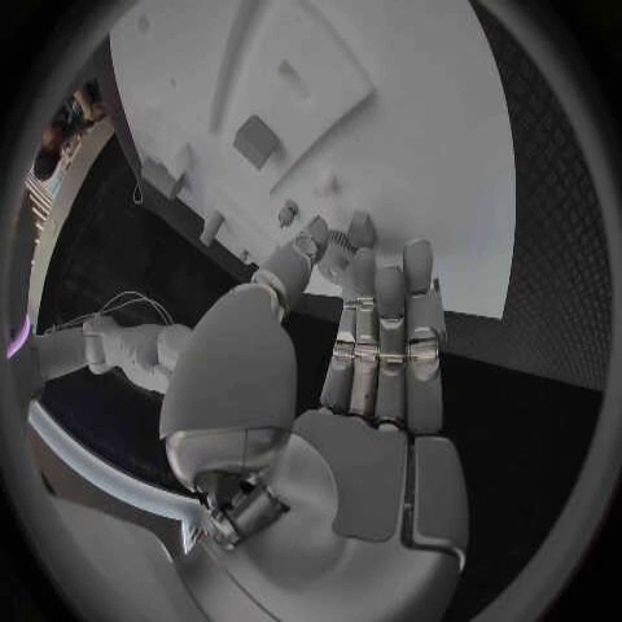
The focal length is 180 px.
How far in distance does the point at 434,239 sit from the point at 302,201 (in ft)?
0.346

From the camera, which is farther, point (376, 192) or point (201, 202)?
point (201, 202)

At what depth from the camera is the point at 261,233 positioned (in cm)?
20.7

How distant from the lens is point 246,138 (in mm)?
74

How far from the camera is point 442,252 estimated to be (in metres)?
0.101

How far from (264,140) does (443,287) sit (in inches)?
6.37

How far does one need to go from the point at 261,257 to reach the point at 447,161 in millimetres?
247

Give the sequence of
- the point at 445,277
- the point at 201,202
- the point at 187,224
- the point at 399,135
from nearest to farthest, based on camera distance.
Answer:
the point at 399,135 → the point at 445,277 → the point at 201,202 → the point at 187,224

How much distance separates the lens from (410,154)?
0.217 ft

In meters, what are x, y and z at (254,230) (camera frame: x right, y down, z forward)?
(-0.074, -0.081, 0.202)

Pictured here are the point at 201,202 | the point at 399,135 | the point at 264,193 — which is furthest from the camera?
the point at 201,202

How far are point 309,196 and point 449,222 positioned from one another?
0.102 metres

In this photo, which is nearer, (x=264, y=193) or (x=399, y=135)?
(x=399, y=135)

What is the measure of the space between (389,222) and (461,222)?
0.049 m

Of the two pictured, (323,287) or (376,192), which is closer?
(376,192)

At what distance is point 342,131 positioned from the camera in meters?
0.074

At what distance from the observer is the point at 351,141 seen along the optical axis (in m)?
0.077

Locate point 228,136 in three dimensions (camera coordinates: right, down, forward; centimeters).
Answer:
(-6.1, -10.0, 9.3)

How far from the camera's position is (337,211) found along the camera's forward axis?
0.128 m

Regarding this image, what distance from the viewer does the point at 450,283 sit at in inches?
4.65

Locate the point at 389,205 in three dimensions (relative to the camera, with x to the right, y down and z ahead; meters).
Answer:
(0.049, -0.055, 0.098)

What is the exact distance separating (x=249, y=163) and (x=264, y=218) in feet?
0.231

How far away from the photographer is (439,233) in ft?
0.301
